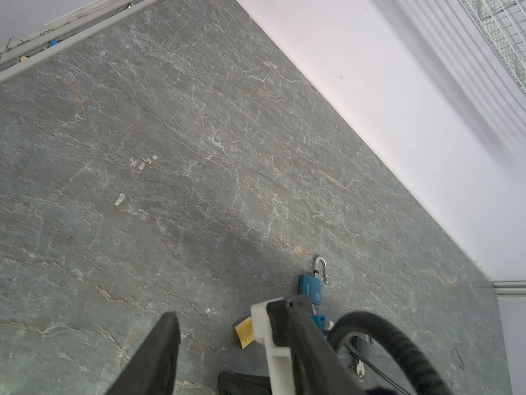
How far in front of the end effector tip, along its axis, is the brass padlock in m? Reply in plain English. 0.125 m ahead.
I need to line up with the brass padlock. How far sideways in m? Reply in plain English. That's 0.020 m right.
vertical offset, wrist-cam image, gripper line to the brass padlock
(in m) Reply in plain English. About 0.187 m down.
